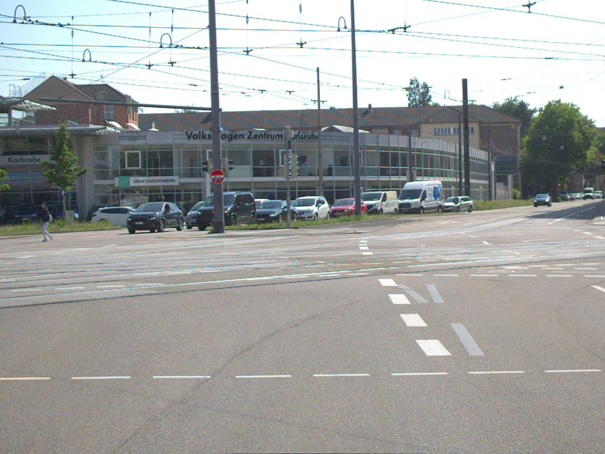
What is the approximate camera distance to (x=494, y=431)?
8.69m

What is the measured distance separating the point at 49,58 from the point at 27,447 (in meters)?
27.7

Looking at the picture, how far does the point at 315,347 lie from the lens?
45.0ft

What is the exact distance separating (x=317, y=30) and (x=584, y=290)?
11810 mm

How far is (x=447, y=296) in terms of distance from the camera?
19871 mm

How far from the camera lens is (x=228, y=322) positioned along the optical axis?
53.6 feet

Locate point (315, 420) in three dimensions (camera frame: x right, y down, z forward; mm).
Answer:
(95, 1367, 9205)

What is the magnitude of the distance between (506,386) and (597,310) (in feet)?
23.7

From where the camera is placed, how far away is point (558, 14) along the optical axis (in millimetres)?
29417

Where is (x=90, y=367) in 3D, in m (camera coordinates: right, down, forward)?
(-1.98, 1.30, 12.07)

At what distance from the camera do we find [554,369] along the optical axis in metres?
11.9

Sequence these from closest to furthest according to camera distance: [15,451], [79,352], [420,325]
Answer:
1. [15,451]
2. [79,352]
3. [420,325]

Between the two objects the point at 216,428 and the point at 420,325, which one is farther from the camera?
the point at 420,325

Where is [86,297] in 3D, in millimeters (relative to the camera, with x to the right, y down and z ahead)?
(-3310, 1075, 19867)

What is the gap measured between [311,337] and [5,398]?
5.28m

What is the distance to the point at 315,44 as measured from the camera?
34.2 m

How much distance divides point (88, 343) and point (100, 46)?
18.8m

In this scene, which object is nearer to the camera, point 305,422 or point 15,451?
point 15,451

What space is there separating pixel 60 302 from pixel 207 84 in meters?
33.5

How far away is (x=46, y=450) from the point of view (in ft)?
26.4

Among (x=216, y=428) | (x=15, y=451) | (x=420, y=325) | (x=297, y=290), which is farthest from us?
(x=297, y=290)

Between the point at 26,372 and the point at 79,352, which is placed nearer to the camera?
the point at 26,372

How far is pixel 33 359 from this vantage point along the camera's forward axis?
12.7 meters
